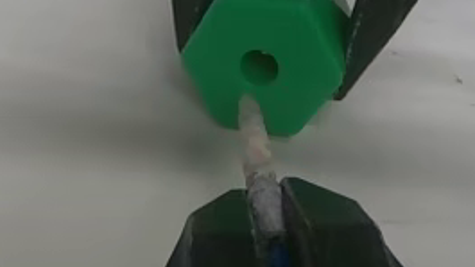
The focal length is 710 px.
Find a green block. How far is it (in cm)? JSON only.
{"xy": [264, 47], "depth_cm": 13.2}
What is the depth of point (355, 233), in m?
0.079
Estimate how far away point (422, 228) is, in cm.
12.9
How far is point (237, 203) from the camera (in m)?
0.089
